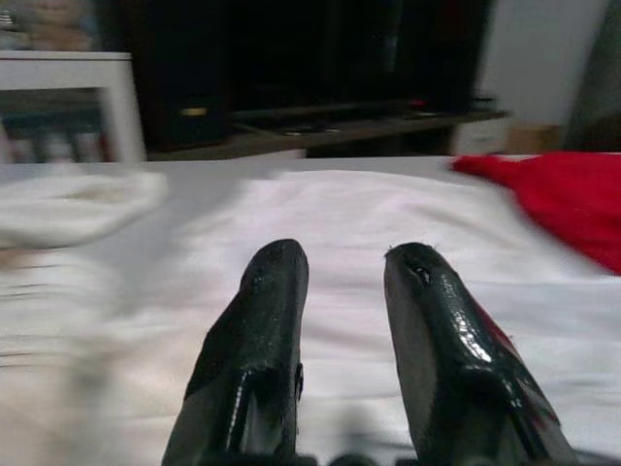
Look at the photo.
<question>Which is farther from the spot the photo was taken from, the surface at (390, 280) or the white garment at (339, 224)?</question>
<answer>The white garment at (339, 224)</answer>
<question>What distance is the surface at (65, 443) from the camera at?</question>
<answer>17.6 cm</answer>
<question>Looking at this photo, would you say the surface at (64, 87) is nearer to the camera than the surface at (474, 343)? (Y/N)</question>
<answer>N</answer>
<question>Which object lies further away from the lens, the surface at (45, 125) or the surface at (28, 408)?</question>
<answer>The surface at (45, 125)</answer>
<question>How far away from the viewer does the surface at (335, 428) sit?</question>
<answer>18.8 cm</answer>
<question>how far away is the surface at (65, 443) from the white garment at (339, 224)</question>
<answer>32.2 cm</answer>
